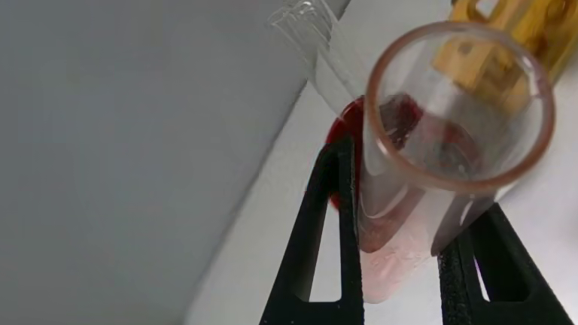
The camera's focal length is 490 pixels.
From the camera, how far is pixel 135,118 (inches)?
16.5 inches
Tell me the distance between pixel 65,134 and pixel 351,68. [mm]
235 millimetres
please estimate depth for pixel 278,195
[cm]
48.6 centimetres
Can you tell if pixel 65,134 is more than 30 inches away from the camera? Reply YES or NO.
NO
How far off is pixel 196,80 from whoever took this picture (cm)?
42.7 centimetres
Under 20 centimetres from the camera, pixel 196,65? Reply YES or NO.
NO
